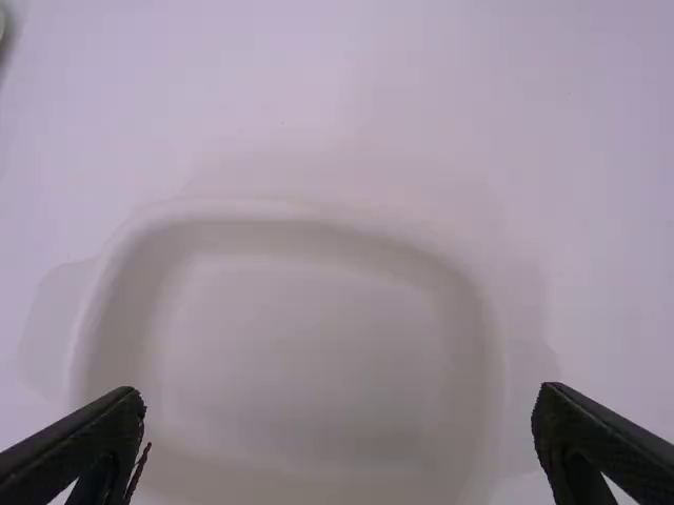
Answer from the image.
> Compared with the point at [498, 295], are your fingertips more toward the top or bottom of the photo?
Bottom.
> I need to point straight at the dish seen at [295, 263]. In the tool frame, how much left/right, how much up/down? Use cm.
Left: 2.5cm; down: 2.9cm.
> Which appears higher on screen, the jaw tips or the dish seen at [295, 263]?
The dish seen at [295, 263].
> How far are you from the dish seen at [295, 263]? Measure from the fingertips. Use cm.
13.7cm.
